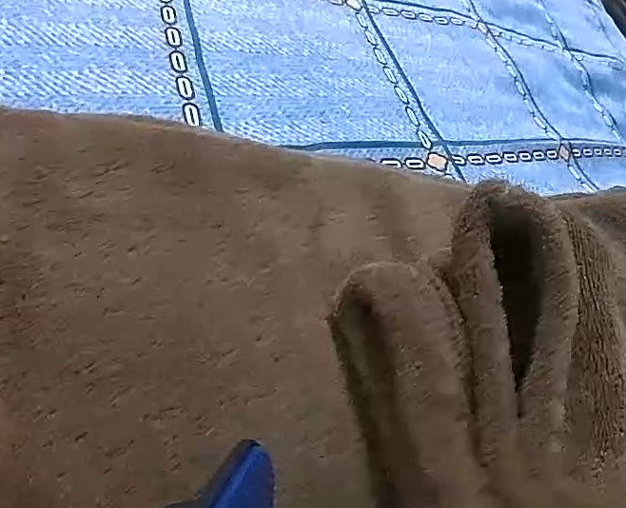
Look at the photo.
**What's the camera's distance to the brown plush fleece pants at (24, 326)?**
about 0.130 m

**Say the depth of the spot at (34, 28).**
about 0.212 m

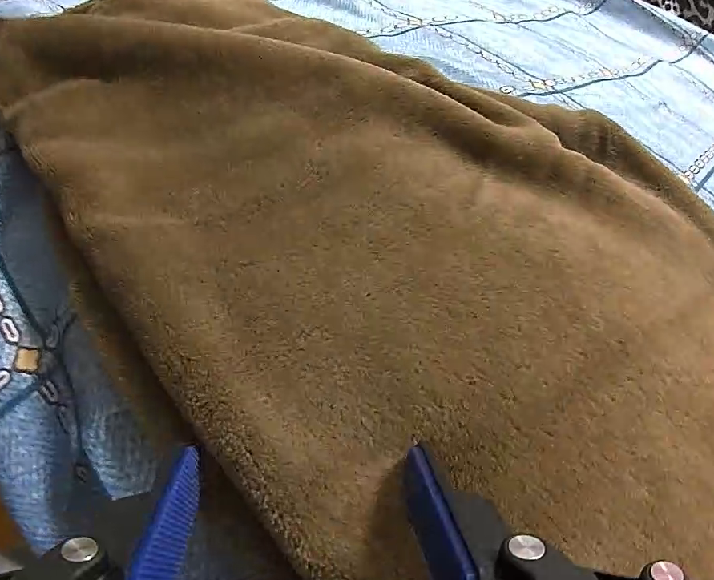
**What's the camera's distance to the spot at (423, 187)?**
about 0.176 m

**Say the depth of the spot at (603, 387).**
about 0.128 m

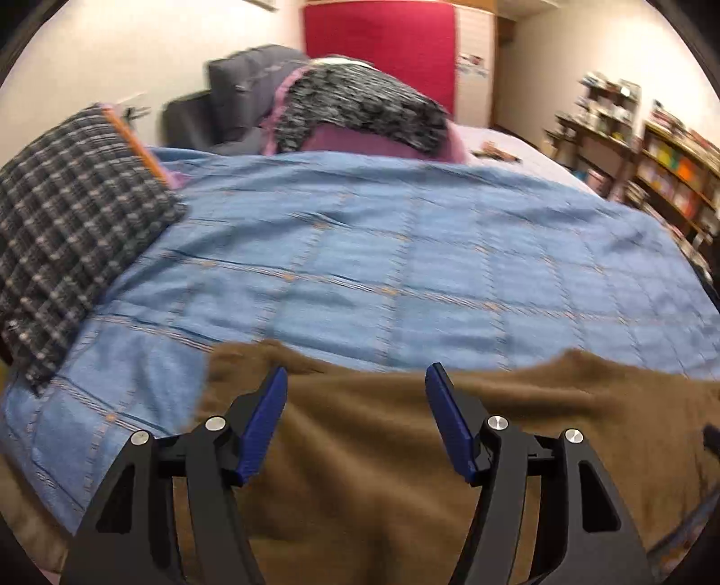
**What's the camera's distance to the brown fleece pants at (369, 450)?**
about 0.176 m

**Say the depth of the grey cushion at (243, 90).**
about 0.888 m

